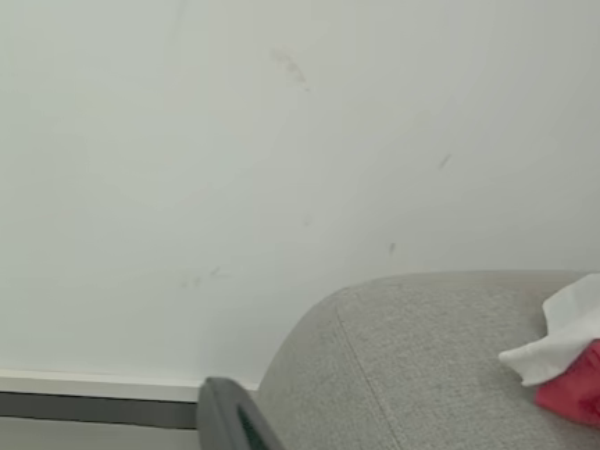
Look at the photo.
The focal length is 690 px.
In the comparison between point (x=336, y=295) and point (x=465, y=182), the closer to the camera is point (x=336, y=295).
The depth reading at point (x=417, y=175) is 759mm.
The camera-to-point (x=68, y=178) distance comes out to 695mm.
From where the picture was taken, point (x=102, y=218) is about 717mm away.
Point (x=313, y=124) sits 722mm from the camera.
